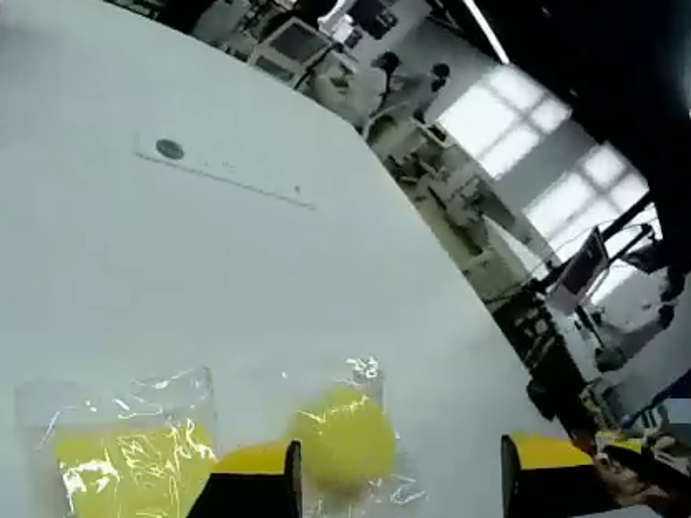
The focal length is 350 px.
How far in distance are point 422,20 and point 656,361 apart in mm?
6664

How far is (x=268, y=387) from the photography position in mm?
257

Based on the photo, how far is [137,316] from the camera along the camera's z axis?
21.9 centimetres

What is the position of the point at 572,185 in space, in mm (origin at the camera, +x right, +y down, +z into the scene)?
(3059, -1076, 4028)

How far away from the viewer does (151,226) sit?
0.283 meters

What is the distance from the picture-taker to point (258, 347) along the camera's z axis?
279 mm

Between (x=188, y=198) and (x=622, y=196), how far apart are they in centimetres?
507.3

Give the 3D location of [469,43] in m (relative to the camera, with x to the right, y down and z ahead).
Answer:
(1.996, -3.835, 5.069)

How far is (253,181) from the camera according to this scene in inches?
17.92

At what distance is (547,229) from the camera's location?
417.8 cm

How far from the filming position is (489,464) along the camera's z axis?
0.355 metres

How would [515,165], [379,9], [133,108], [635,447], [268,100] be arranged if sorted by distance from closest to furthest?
[635,447], [133,108], [268,100], [379,9], [515,165]

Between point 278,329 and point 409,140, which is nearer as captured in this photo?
point 278,329

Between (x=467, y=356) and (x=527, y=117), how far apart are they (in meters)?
5.206

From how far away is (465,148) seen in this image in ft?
16.319

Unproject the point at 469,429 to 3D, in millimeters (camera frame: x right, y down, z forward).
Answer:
(150, 214, 384)

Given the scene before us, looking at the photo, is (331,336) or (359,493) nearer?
(359,493)

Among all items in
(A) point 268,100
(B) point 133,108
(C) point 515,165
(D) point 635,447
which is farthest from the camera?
(C) point 515,165

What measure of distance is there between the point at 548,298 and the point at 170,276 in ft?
2.708

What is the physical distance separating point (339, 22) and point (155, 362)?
12.317 feet

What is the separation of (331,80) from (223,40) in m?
1.033

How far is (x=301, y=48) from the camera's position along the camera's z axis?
2190mm

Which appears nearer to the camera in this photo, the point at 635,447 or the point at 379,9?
the point at 635,447
